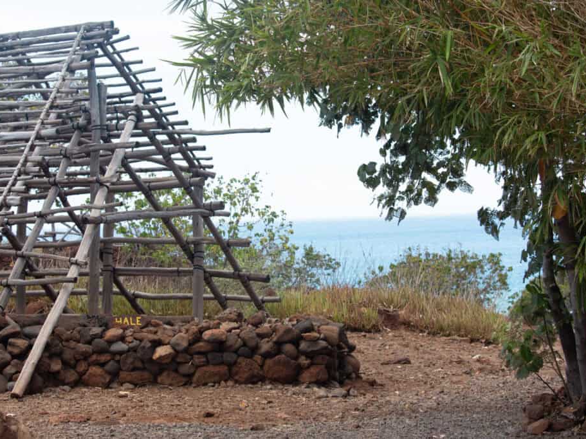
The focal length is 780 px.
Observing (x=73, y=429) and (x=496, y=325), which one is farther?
(x=496, y=325)

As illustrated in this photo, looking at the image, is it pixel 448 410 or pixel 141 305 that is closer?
pixel 448 410

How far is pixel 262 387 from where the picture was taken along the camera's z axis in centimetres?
616

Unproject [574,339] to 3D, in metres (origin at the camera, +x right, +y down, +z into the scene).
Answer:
(1.85, 0.79, 5.15)

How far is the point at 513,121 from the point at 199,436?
2.47 meters

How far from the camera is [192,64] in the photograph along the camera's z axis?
467 centimetres

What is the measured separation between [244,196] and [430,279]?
3.22 metres

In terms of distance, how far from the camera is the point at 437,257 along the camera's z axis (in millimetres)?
11630

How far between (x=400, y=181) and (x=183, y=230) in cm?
688

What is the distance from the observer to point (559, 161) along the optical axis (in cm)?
425

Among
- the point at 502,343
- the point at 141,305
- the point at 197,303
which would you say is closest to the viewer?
the point at 502,343

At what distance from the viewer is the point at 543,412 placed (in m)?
5.07

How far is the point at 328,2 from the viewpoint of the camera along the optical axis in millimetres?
4209

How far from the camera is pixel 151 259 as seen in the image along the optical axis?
1227cm

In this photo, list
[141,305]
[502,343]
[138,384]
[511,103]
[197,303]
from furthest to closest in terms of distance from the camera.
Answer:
[141,305] → [197,303] → [138,384] → [502,343] → [511,103]

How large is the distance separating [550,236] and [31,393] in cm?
386

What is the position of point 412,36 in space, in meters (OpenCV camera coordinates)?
(0.58, -0.90, 3.85)

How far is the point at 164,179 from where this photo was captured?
793cm

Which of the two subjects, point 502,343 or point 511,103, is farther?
point 502,343

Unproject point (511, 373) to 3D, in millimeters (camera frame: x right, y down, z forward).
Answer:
(2042, 1436, 7344)

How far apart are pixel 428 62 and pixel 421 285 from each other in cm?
727

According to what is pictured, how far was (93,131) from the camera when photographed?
22.5 ft

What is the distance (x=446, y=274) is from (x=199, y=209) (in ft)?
16.2
